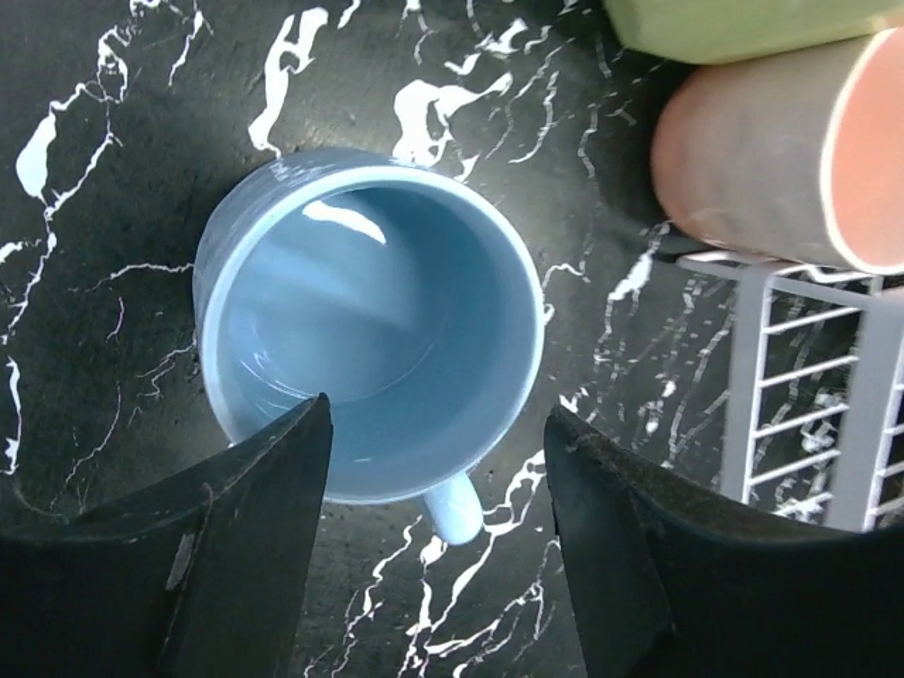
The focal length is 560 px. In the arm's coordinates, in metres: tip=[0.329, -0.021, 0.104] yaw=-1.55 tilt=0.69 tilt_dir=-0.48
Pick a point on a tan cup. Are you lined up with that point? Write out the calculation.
Tan cup: at (780, 149)
Where the gripper would land if lowered straight down: (373, 346)
Error right in the picture ≈ 0.125 m
Error up in the picture ≈ 0.070 m
Picture right, in the arm's axes = (cos(yaw), sin(yaw)) = (cos(-1.55), sin(-1.55)) = (0.021, -1.000)
Picture up, in the arm's axes = (-sin(yaw), cos(yaw)) = (1.000, 0.021)
Move = error right × picture right + error up × picture up = 0.125 × (0.021, -1.000) + 0.070 × (1.000, 0.021) = (0.073, -0.124) m
New position = tip + move = (0.329, -0.021) + (0.073, -0.124) = (0.402, -0.145) m
Distance to move = √(0.073² + (-0.124)²) = 0.144 m
Lined up (within 0.02 m)? 0.144 ≥ 0.02, so no
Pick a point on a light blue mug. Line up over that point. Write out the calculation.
Light blue mug: at (359, 278)
Where the gripper would land if lowered straight down: (373, 346)
Error right in the picture ≈ -0.003 m
Error up in the picture ≈ 0.025 m
Picture right, in the arm's axes = (cos(yaw), sin(yaw)) = (cos(-1.55), sin(-1.55)) = (0.021, -1.000)
Picture up, in the arm's axes = (-sin(yaw), cos(yaw)) = (1.000, 0.021)
Move = error right × picture right + error up × picture up = -0.003 × (0.021, -1.000) + 0.025 × (1.000, 0.021) = (0.025, 0.004) m
New position = tip + move = (0.329, -0.021) + (0.025, 0.004) = (0.354, -0.017) m
Distance to move = √(0.025² + 0.004²) = 0.025 m
Already lined up (within 0.02 m)? 0.025 ≥ 0.02, so no
